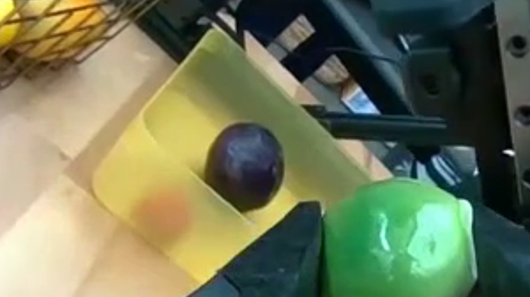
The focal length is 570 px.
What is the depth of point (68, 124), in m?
0.371
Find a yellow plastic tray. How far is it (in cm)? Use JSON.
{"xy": [143, 140], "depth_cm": 32.6}
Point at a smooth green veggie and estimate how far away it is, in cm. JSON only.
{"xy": [396, 253], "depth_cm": 8.5}
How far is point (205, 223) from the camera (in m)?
0.347
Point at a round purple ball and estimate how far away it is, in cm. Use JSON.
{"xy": [246, 163], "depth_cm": 41.1}
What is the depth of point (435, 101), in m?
0.188
